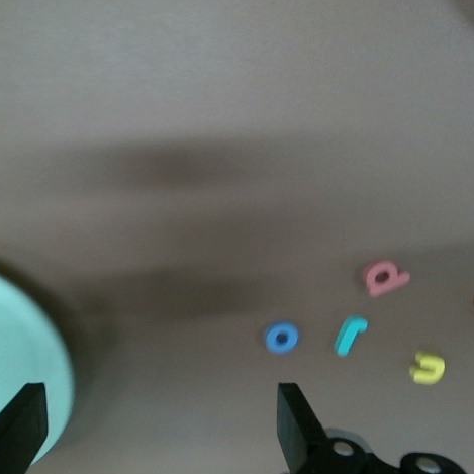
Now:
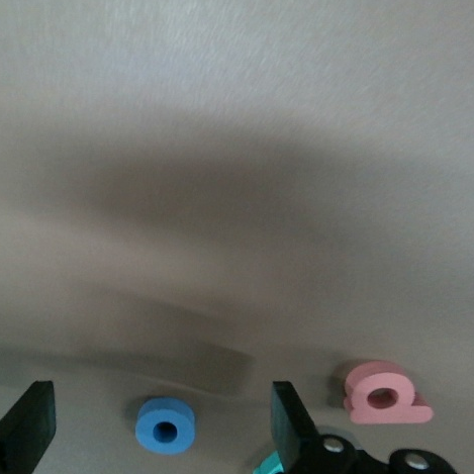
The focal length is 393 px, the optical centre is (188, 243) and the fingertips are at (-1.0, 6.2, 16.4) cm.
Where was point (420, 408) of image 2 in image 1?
[403, 274]
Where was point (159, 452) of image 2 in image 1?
[280, 351]
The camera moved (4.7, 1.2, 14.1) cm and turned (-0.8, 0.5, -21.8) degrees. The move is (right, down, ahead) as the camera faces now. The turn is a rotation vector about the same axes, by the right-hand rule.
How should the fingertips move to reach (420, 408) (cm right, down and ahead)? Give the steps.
Match in image 1: (403, 274)
Lens distortion: small
Without the rotation = (403, 274) rotated by (0.8, -0.5, 21.8) degrees = (373, 345)
Disparity in y = 345 - 408 = -63 px
Pixels from centre = 345 - 243 = 102 px
Depth = (focal length × move down - pixels from centre × move ahead) / disparity = (393 × 1.2 - 102 × 14.1) / (-63) = (471.6 - 1438.2) / (-63) = -966.6 / (-63) = 15.3 cm
Right of the camera ≈ 9.1 cm
Down from the camera ≈ 6.6 cm
Offset = (right, down, depth) - fingertips = (9.1, 6.6, 15.3) - (-1.0, 6.2, 16.4) = (10.1, 0.4, -1.1) cm
Would closing now pinch that exact spot? no
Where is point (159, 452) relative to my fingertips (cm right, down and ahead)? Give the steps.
Match in image 1: (280, 351)
Lens distortion: small
Without the rotation = (280, 351) rotated by (0.8, -0.5, 21.8) degrees = (231, 371)
Disparity in y = 371 - 452 = -81 px
Pixels from centre = 371 - 243 = 128 px
Depth = (focal length × move down - pixels from centre × move ahead) / disparity = (393 × 1.2 - 128 × 14.1) / (-81) = (471.6 - 1804.8) / (-81) = -1333.2 / (-81) = 16.5 cm
Right of the camera = (x - centre x) × depth / focal length = (159 - 188) × 16.5 / 393 = -1.2 cm
Down from the camera = (y - centre y) × depth / focal length = (452 - 243) × 16.5 / 393 = 8.8 cm
Offset = (right, down, depth) - fingertips = (-1.2, 8.8, 16.5) - (-1.0, 6.2, 16.4) = (-0.2, 2.6, 0.1) cm
Would closing now pinch that exact spot? no
